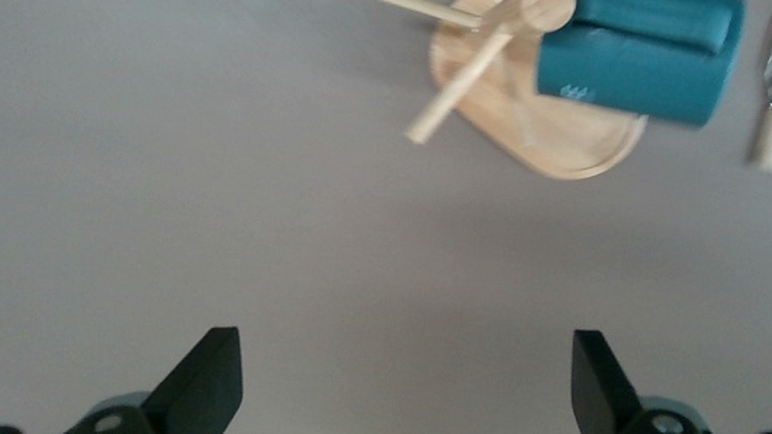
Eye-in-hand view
The lateral move that lines the hand up with the cup at <633, 47> is one hundred seven millimetres to the right.
In the gripper frame, the vertical correction needed to align with the cup at <633, 47> is one hundred three millimetres up.
Relative to the camera, the cup at <633, 47> sits at a depth of two hundred eighty-two millimetres.
